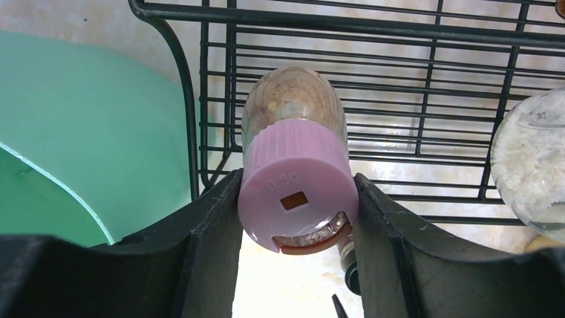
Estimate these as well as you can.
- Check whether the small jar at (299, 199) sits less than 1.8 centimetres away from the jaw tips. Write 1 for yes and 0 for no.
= 0
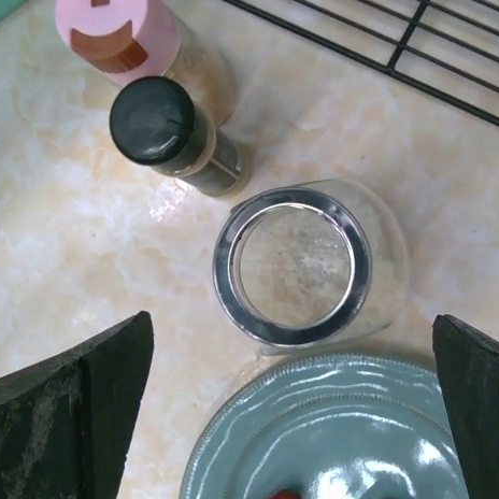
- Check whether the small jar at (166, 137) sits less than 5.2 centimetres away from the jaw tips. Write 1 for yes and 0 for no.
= 0
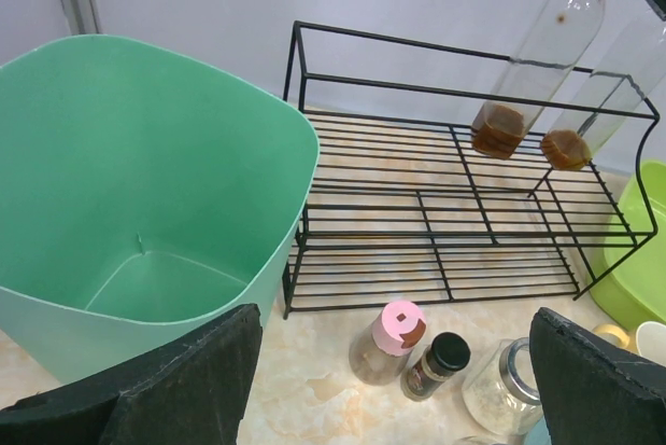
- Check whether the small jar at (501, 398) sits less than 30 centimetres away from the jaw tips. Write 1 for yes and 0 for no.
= 0
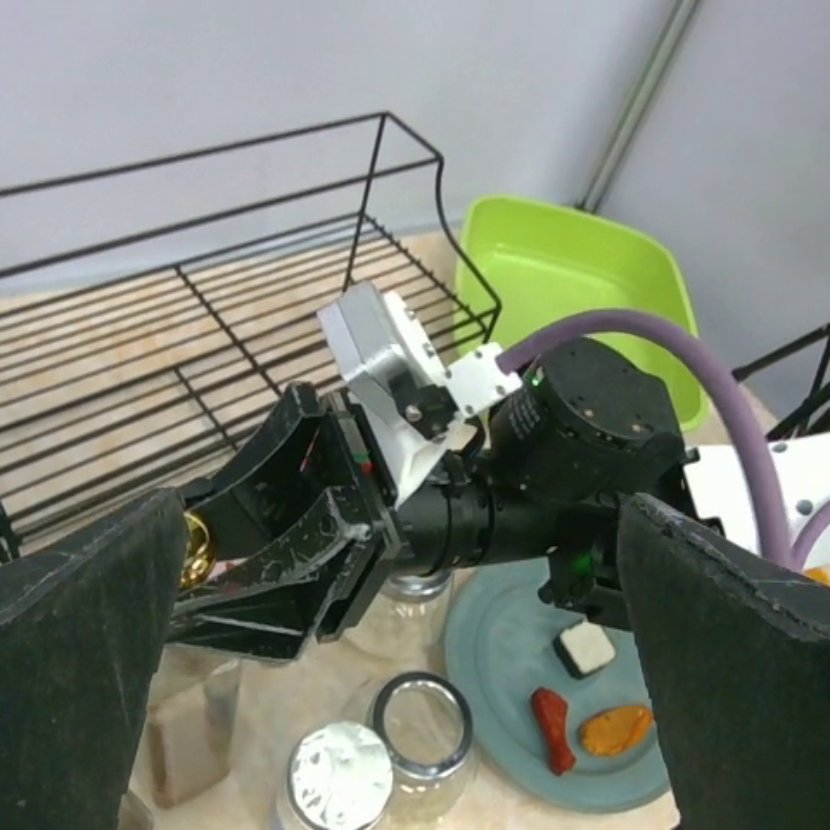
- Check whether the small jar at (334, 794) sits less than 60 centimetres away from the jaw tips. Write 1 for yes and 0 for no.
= 1
